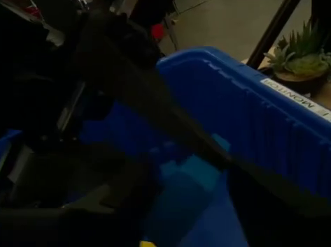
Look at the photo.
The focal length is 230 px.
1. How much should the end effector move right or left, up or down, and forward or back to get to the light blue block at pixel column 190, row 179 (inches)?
0.1 in left, 0.1 in down, 0.4 in back
